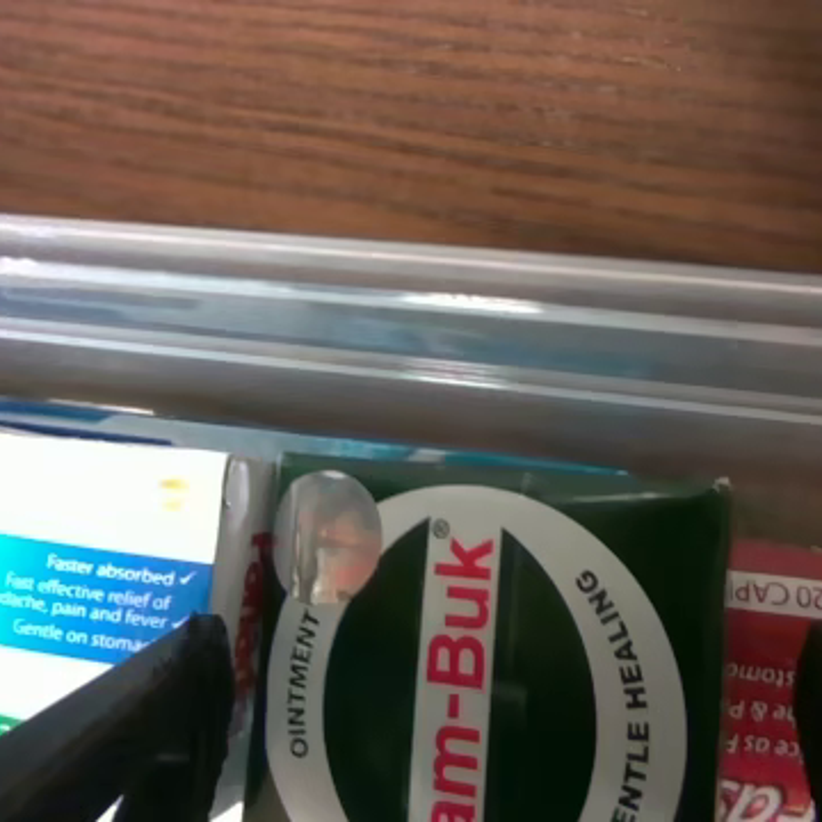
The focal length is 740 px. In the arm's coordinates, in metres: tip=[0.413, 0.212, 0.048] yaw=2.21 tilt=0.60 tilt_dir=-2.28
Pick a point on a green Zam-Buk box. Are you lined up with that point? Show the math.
Green Zam-Buk box: at (496, 681)
Where the gripper would land if lowered straight down: (510, 679)
Gap right in the image: about -0.001 m
Gap up in the image: about 0.002 m
Image right, in the arm's axes = (cos(yaw), sin(yaw)) = (cos(2.21), sin(2.21)) = (-0.597, 0.803)
Image up, in the arm's axes = (-sin(yaw), cos(yaw)) = (-0.803, -0.597)
Move = gap right * image right + gap up * image up = -0.001 * (-0.597, 0.803) + 0.002 * (-0.803, -0.597) = (-0.001, -0.002) m
Goal = tip + move = (0.413, 0.212) + (-0.001, -0.002) = (0.412, 0.210) m
Length of the move = sqrt((-0.001)^2 + (-0.002)^2) = 0.002 m
Lined up (within 0.02 m)? 0.002 < 0.02, so yes
